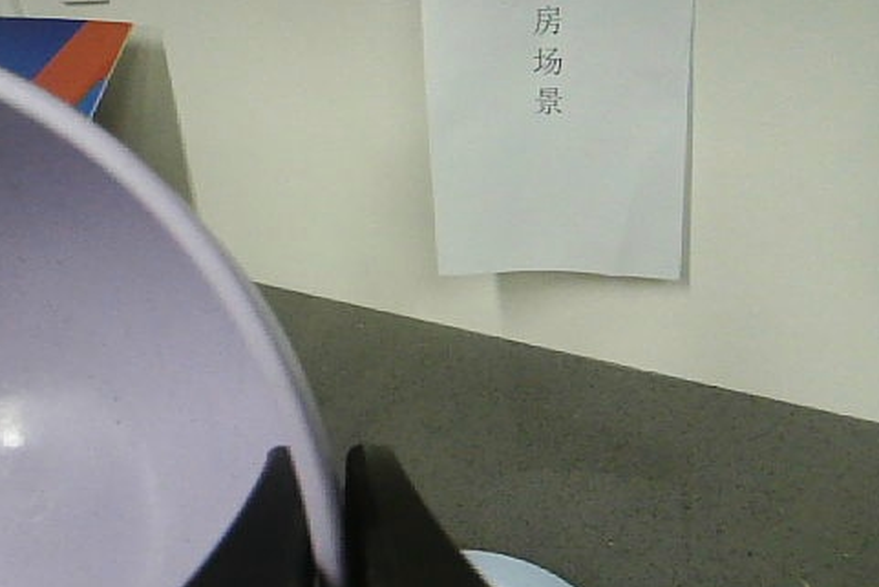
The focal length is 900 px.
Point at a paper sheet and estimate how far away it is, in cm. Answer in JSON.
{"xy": [558, 22], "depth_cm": 73.4}
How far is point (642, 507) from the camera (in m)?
0.702
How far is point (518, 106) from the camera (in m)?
0.775
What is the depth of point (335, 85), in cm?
92.1
